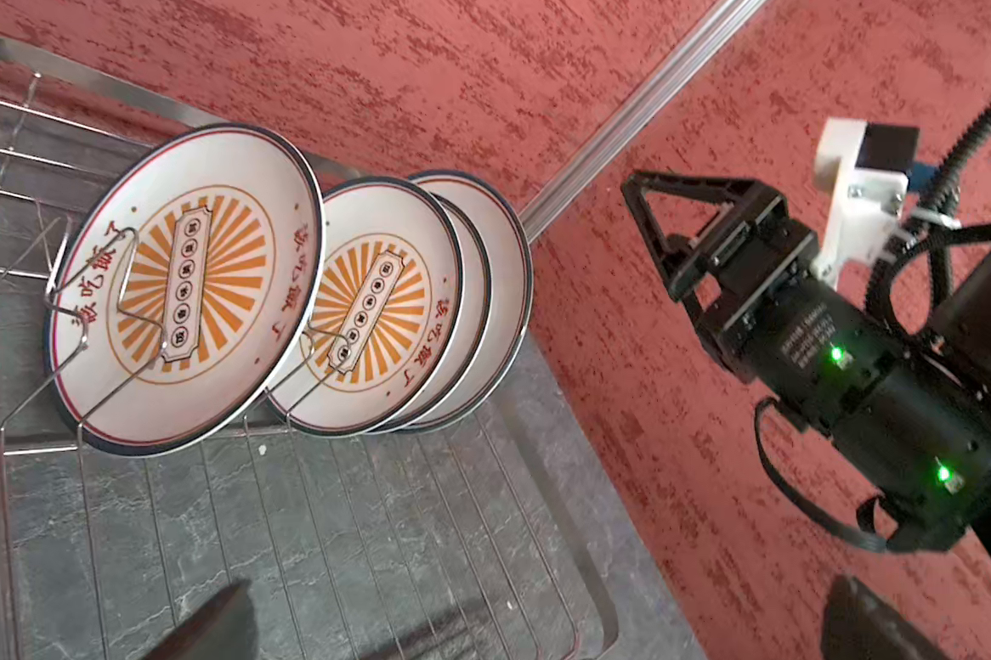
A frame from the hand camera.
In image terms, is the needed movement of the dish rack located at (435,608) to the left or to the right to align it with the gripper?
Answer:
Right
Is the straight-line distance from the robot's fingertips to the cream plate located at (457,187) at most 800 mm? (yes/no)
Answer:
Yes
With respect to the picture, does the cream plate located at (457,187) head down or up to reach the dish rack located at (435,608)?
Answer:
Down
